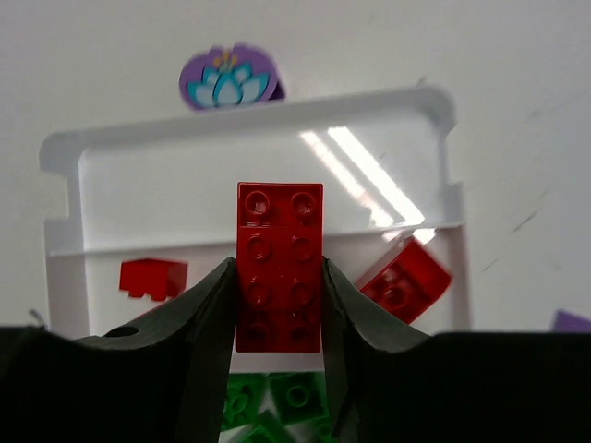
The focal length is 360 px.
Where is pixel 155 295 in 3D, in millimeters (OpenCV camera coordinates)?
(-88, 43, 227)

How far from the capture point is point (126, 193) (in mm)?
264

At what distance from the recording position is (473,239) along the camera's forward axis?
23.4 cm

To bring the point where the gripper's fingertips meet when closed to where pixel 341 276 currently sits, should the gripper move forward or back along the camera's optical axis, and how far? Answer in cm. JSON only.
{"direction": "back", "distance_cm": 2.7}

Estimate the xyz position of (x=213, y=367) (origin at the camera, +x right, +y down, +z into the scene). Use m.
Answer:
(-0.022, 0.038, 0.098)

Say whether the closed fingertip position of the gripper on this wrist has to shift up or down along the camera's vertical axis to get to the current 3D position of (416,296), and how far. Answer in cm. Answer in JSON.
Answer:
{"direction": "down", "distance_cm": 2.1}

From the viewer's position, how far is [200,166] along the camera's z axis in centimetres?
25.6

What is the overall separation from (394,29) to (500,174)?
119 mm

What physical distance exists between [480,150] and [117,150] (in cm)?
25.3

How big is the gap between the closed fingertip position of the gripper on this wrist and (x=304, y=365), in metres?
0.097

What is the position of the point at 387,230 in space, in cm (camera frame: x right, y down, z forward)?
(6.0, 0.2, 23.7)

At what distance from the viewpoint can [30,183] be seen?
0.912ft

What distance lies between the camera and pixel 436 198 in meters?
0.234

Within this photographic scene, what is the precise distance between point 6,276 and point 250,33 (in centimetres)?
26.5

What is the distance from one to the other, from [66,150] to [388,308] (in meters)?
0.241

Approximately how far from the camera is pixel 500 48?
9.05 inches

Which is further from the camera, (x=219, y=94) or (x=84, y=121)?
(x=84, y=121)

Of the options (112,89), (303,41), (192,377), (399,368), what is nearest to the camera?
(399,368)

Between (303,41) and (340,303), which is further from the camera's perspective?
(303,41)

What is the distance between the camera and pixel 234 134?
251 mm

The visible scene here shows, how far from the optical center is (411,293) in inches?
7.75

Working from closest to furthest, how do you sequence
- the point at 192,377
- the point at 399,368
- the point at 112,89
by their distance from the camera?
1. the point at 399,368
2. the point at 192,377
3. the point at 112,89

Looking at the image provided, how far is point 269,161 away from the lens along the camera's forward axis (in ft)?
0.816

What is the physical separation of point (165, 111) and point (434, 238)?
20.8cm

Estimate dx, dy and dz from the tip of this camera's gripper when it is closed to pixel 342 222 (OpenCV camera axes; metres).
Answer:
(0.037, -0.019, 0.092)

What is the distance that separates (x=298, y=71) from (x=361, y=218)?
0.110m

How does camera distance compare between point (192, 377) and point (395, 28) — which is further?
point (395, 28)
